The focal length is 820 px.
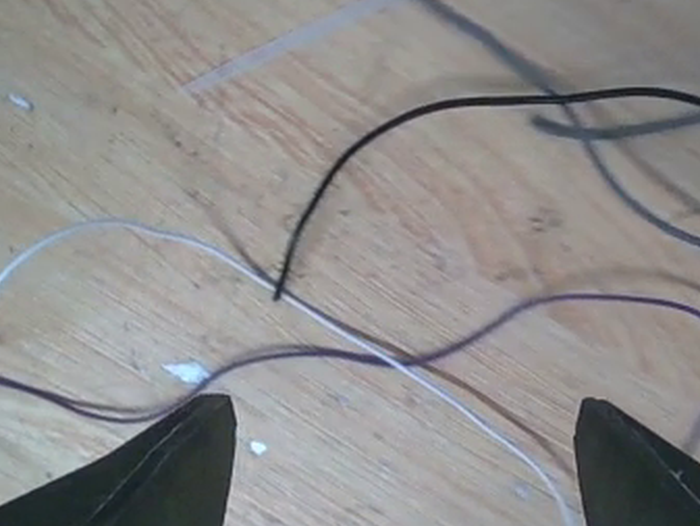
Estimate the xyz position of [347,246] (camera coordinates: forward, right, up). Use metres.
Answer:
(0.271, 0.000, 0.005)

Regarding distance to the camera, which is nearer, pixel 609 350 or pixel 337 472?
pixel 609 350

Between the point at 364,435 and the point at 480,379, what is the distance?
0.045 m

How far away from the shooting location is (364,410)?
0.906 ft

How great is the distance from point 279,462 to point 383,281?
0.243 ft

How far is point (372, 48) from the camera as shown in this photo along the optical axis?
26.2cm

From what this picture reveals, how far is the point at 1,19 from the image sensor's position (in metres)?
0.285

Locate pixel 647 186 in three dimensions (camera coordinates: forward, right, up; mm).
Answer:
(250, 93, 24)

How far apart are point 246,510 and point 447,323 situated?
99 mm

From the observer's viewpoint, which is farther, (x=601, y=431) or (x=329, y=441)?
(x=329, y=441)

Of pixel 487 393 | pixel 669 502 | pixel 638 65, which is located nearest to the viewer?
pixel 669 502

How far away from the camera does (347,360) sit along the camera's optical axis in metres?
0.276

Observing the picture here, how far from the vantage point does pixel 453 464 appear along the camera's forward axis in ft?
0.893

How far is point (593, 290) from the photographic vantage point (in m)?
0.257

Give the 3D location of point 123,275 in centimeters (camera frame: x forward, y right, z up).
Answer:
(28.7, -7.7, -0.5)

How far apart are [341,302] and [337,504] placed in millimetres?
71

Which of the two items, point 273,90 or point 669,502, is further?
point 273,90

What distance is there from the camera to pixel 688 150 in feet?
0.809

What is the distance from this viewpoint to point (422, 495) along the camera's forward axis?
276 mm

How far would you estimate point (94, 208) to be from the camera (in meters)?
0.286

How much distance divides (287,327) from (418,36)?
0.339 feet

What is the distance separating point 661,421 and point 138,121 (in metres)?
0.199

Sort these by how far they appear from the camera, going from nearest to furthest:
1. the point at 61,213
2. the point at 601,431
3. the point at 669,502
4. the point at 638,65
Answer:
the point at 669,502 → the point at 601,431 → the point at 638,65 → the point at 61,213
